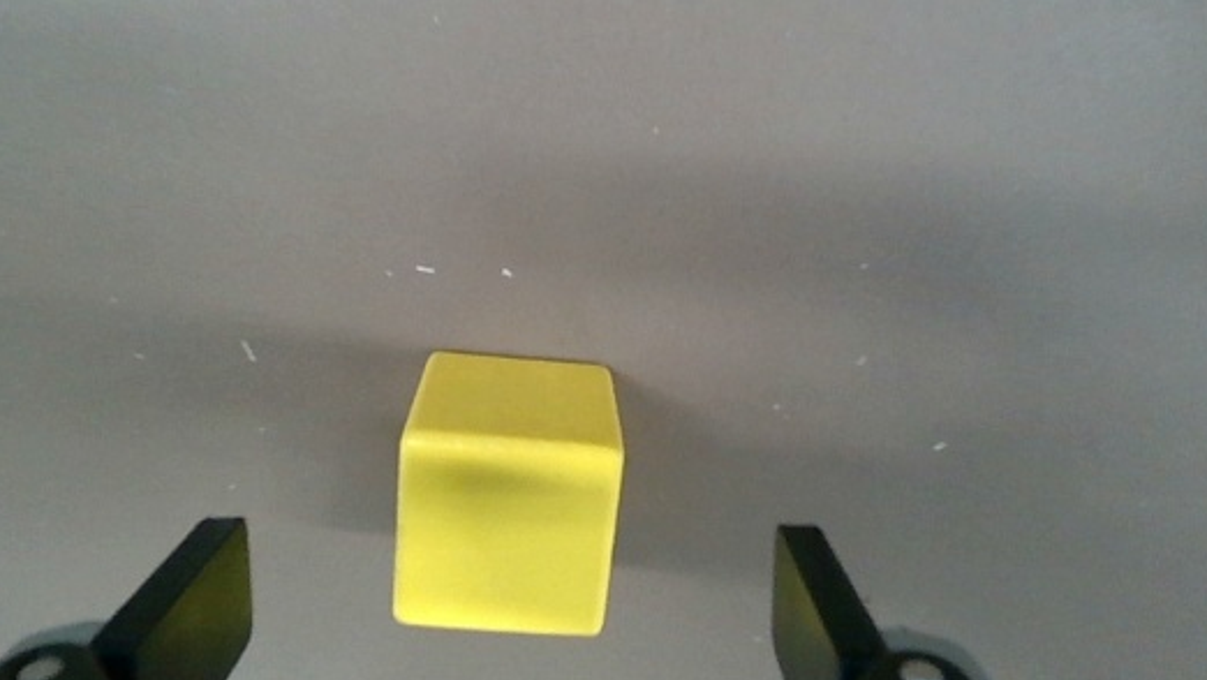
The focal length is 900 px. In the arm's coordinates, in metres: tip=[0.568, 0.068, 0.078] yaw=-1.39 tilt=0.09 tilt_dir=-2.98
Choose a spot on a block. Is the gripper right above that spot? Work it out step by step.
Block: pixel (507, 496)
Going straight down, the gripper lands at: (529, 452)
Error right in the image: about -0.005 m
Error up in the image: about -0.010 m
Image right, in the arm's axes = (cos(yaw), sin(yaw)) = (cos(-1.39), sin(-1.39)) = (0.180, -0.984)
Image up, in the arm's axes = (-sin(yaw), cos(yaw)) = (0.984, 0.180)
Move = error right * image right + error up * image up = -0.005 * (0.180, -0.984) + (-0.010) * (0.984, 0.180) = (-0.011, 0.003) m
Target = tip + move = (0.568, 0.068) + (-0.011, 0.003) = (0.557, 0.071) m
Length of the move = sqrt((-0.011)^2 + 0.003^2) = 0.011 m
Lined up (within 0.02 m)? 0.011 < 0.02, so yes
